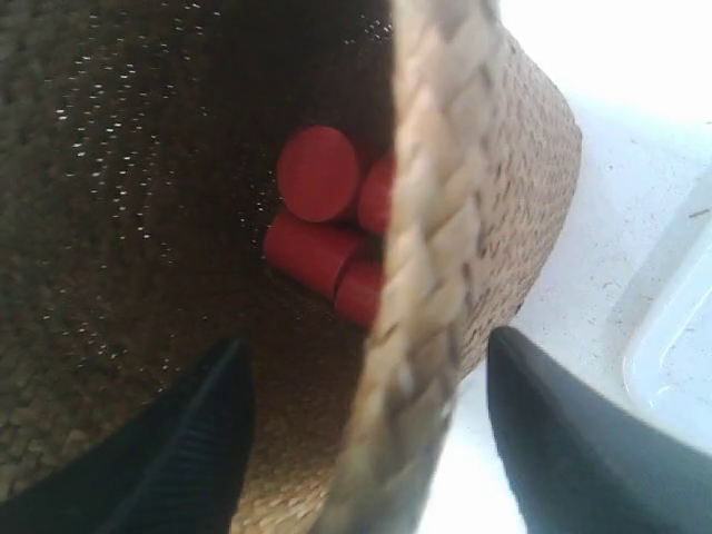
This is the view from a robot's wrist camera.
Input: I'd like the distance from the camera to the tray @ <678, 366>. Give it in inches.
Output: 10.5
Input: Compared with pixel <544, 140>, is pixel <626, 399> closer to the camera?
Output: Nope
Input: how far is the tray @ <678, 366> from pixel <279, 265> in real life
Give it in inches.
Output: 8.2
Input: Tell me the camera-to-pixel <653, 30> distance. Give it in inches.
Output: 10.9
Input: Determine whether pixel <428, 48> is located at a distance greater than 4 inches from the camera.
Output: Nope
